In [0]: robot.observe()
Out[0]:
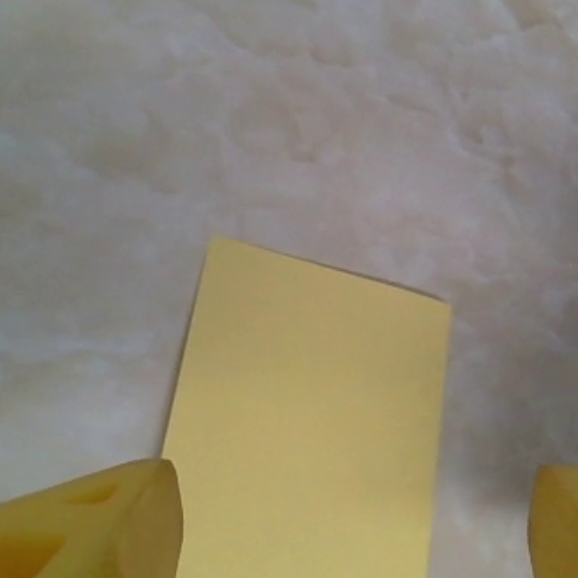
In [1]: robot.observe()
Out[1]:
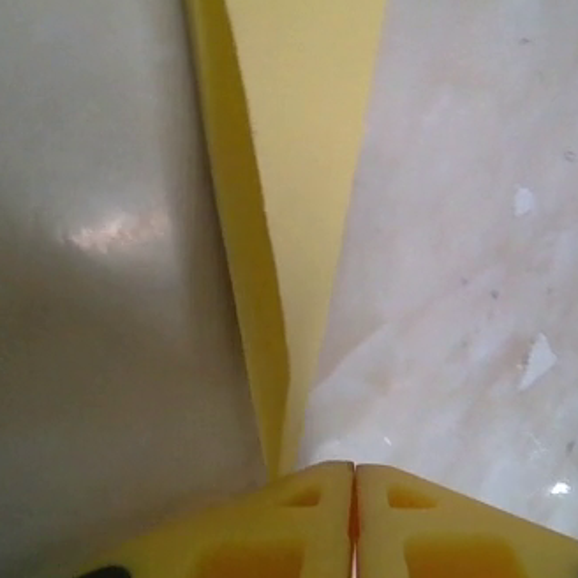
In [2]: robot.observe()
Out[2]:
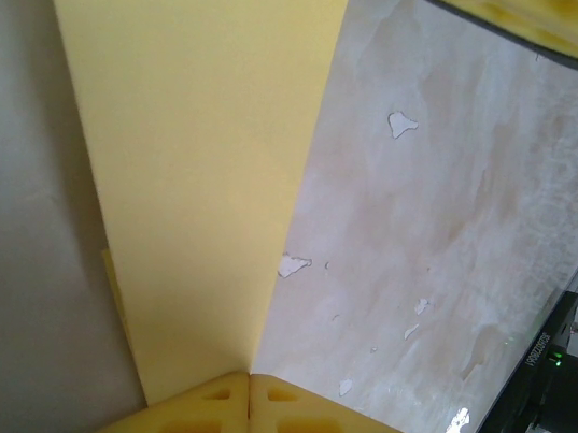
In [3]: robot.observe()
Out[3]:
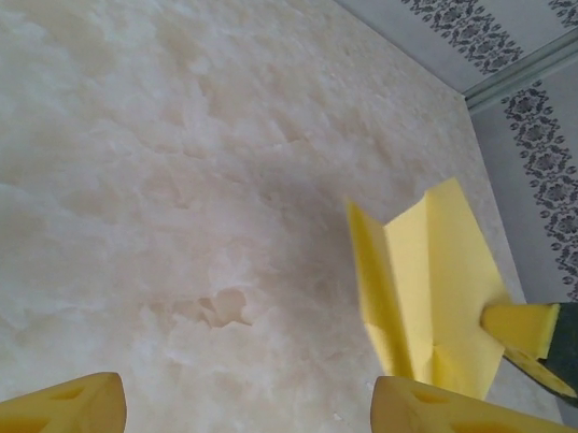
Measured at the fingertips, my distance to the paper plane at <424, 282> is 21.1 centimetres.
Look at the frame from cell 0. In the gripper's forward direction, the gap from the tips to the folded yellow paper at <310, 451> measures 11.0 centimetres.
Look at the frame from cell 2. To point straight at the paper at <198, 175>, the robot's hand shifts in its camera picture up.
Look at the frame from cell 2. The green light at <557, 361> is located 33.3 centimetres from the end effector's fingertips.
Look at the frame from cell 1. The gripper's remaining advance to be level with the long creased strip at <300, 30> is 0.5 centimetres.
